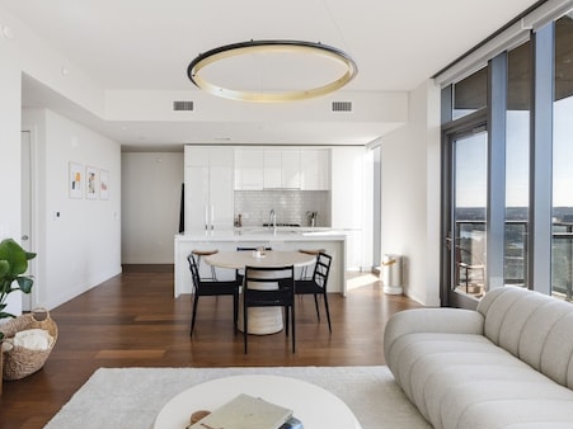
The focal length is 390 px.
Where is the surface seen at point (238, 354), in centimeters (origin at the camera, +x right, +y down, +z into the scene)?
(-43, 122, 335)

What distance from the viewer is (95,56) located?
13.7ft

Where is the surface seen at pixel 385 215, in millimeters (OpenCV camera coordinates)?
(1617, 15, 6545)

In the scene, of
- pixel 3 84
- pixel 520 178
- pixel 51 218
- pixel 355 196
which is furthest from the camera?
pixel 355 196

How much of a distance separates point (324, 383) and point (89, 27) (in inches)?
144

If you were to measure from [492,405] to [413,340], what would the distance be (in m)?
0.82

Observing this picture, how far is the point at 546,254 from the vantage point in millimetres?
3438

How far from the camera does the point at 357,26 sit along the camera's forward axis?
3639 millimetres

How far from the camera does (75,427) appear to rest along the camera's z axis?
217 centimetres

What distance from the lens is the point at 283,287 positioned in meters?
3.55

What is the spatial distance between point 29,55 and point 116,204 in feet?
12.4

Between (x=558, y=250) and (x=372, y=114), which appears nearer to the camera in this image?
(x=558, y=250)

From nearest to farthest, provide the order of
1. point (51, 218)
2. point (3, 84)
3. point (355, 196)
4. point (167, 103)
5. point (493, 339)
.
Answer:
1. point (493, 339)
2. point (3, 84)
3. point (51, 218)
4. point (167, 103)
5. point (355, 196)

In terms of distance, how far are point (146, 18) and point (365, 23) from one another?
1945 mm

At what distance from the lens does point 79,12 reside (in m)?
3.22

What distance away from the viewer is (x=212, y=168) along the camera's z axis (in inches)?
291

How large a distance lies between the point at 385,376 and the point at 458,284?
95.9 inches

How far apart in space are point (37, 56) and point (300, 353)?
12.2 ft

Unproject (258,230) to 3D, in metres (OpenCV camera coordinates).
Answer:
(-0.55, 0.31, 7.38)

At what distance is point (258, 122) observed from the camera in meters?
5.76

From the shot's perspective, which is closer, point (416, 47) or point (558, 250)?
point (558, 250)

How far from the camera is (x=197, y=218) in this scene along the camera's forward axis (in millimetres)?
7398

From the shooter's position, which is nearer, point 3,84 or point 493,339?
point 493,339
